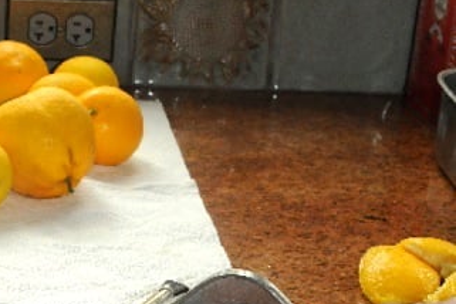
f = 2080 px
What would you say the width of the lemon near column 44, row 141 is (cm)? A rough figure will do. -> 9 centimetres.
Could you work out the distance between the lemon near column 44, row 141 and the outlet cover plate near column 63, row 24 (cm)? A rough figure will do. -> 35 centimetres.
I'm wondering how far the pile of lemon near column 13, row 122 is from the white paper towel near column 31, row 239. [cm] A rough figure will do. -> 11 centimetres.
